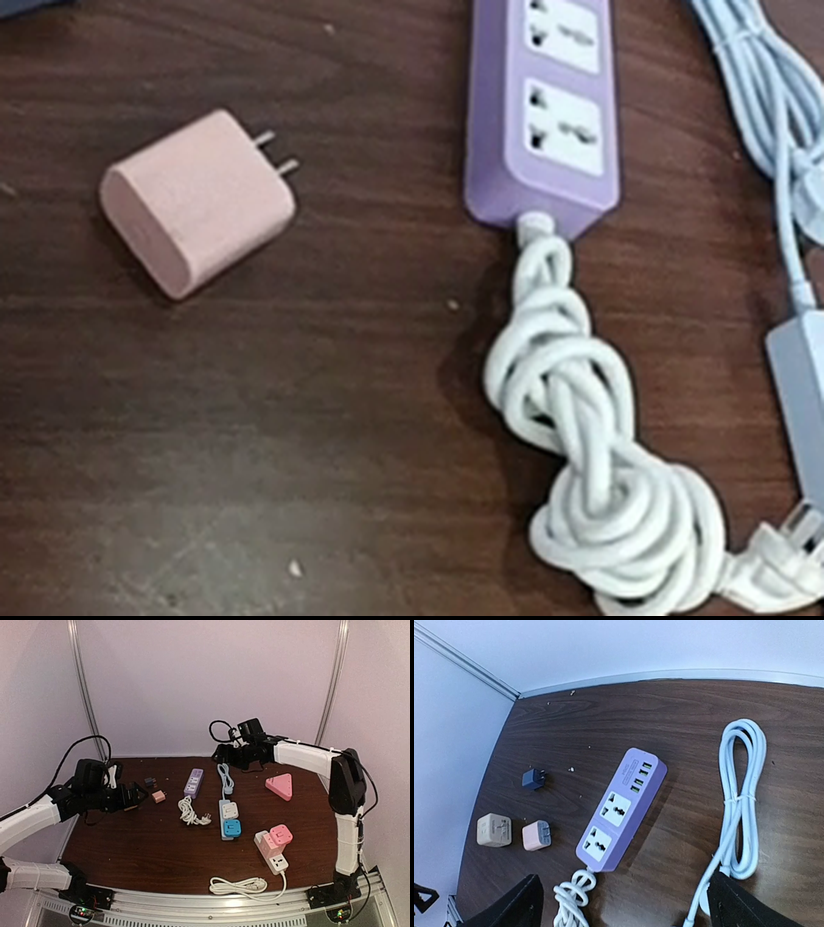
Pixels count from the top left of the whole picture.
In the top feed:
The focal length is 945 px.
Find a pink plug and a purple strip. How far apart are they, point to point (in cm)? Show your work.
Pink plug: at (194, 203), depth ≈ 25.9 cm
Purple strip: at (542, 69), depth ≈ 34.7 cm
Offset across the image ≈ 12.4 cm
Depth offset = 34.7 - 25.9 = 8.8 cm
Distance = sqrt(offset across the image^2 + depth offset^2) = sqrt(12.4^2 + 8.8^2) = 15.2 cm
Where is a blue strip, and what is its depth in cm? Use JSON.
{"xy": [808, 377], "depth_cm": 38.5}
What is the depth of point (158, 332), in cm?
27.0
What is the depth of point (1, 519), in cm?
22.9
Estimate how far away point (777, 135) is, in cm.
42.6
